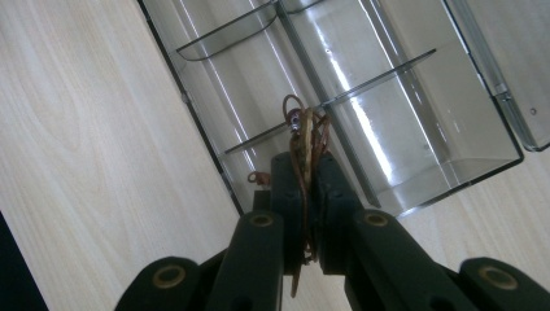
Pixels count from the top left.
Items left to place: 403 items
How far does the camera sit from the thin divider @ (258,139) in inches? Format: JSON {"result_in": 6.7}
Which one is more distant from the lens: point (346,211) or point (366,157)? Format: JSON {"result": "point (366,157)"}
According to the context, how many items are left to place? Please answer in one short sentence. There are 403 items left to place.
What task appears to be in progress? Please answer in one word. Sorting
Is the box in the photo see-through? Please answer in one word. Yes
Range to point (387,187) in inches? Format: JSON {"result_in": 6.6}
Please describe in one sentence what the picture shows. A black robotic gripper holds a tangle of thin brown cords above a transparent compartmented box on a light wood-grain surface.
